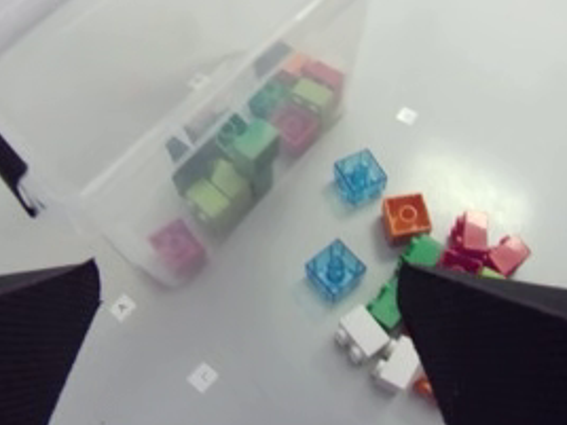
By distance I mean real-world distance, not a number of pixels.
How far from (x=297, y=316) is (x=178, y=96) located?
0.778 feet

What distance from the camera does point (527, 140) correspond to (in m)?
0.401

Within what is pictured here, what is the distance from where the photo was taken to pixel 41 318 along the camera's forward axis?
0.083 metres

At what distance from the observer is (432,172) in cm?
39.3

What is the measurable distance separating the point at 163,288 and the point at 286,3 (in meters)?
0.263

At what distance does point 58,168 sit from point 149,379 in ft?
0.608

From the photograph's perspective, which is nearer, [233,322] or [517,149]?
[233,322]

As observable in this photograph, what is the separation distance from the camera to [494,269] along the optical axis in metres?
0.321

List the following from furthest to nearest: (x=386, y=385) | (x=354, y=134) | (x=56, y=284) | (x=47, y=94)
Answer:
(x=354, y=134) > (x=47, y=94) > (x=386, y=385) > (x=56, y=284)

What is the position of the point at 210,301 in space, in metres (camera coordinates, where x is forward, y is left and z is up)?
(0.354, 0.054, -0.068)

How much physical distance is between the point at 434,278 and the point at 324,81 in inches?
10.44

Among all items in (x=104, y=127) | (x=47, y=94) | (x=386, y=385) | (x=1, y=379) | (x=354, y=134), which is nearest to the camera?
(x=1, y=379)

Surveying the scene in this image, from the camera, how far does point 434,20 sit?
481mm

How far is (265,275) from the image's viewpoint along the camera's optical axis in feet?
1.187

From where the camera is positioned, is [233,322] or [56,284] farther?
[233,322]

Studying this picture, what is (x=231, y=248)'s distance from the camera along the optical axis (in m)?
0.373

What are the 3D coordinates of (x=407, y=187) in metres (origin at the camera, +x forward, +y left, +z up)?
(0.388, -0.103, 0.019)

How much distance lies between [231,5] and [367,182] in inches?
8.51

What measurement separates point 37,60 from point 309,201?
0.239 meters

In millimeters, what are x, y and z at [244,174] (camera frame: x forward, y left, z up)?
(324, 26, 26)

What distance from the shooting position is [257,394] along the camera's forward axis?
1.050ft

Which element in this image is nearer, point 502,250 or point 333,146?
point 502,250

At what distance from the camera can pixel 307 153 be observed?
0.409 metres
